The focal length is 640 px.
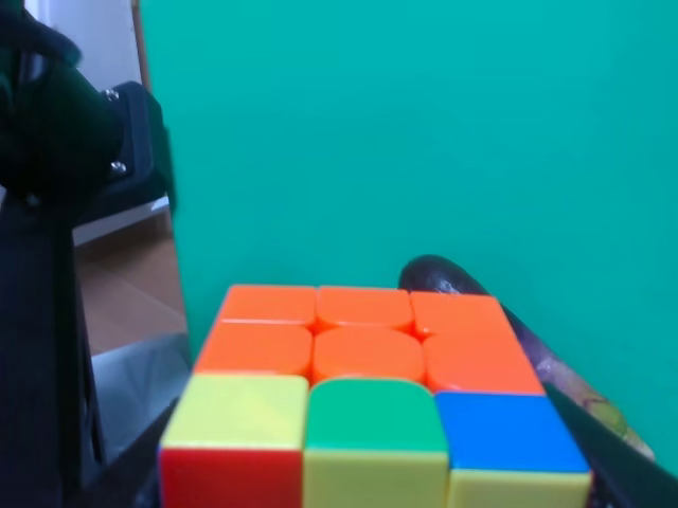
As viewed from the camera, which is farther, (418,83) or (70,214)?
(418,83)

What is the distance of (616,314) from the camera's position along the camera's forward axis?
0.386 metres

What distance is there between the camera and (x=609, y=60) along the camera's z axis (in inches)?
17.24

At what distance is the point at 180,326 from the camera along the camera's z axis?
1295mm

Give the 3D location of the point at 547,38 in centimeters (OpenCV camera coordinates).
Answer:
(14.9, -15.5, 45.6)

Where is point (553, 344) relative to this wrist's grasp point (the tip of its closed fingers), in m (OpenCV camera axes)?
(0.126, 0.022, 0.268)

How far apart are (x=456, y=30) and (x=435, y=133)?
0.085 metres

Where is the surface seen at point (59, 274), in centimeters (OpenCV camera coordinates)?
(-16.5, 1.0, 38.3)

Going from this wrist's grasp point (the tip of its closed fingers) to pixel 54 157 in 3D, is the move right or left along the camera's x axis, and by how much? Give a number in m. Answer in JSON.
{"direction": "left", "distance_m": 0.176}

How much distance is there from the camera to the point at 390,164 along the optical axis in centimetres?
45.9

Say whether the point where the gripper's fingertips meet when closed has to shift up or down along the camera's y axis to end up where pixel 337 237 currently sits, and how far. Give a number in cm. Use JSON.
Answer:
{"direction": "up", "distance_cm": 4.5}

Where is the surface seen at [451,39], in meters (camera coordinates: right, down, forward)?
(0.085, -0.162, 0.478)

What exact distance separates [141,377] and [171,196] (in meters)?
0.218

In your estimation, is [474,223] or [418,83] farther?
[418,83]

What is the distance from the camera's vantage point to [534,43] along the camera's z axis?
45.8 cm

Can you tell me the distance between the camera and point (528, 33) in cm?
46.1

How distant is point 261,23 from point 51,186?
22.8 centimetres

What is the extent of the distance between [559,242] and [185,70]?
33.3 cm

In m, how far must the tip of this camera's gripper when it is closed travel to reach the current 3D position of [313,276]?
0.325

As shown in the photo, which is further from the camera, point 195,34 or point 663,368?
point 195,34

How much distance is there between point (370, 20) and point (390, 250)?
0.192m

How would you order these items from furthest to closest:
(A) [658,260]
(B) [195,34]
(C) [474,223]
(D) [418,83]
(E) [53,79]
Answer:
(B) [195,34]
(D) [418,83]
(C) [474,223]
(A) [658,260]
(E) [53,79]

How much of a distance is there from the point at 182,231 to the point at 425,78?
0.214m

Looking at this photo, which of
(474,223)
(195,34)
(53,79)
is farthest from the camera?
(195,34)

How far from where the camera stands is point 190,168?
50.2 centimetres

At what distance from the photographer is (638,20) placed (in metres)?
0.439

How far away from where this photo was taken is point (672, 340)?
14.68 inches
